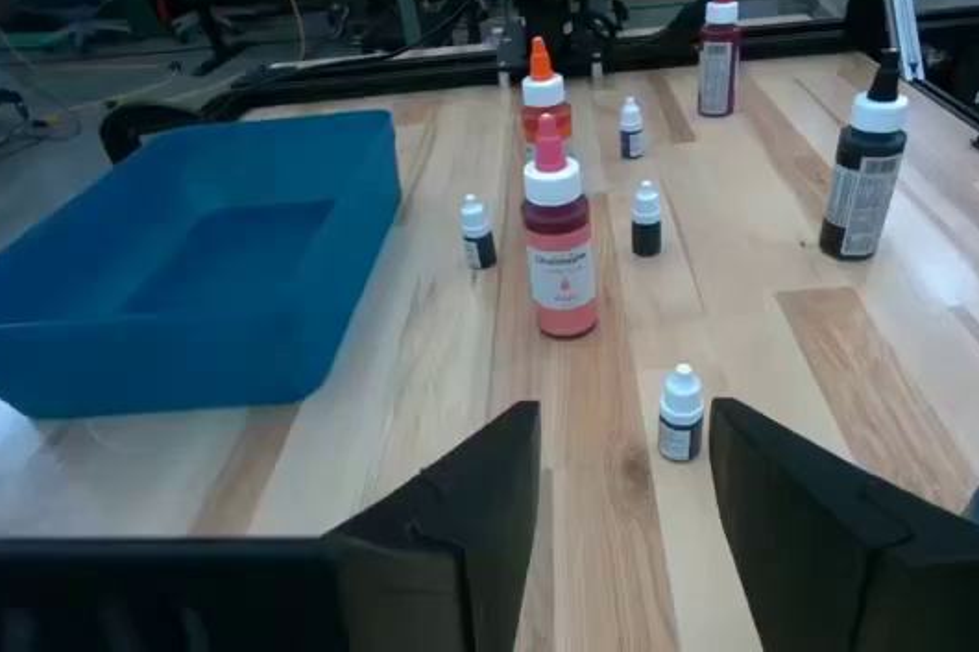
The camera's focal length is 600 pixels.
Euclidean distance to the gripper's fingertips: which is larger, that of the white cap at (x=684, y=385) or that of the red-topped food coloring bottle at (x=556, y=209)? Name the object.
The red-topped food coloring bottle
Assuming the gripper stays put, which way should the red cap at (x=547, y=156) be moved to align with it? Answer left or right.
Right
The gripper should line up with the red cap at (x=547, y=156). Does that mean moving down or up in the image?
Up
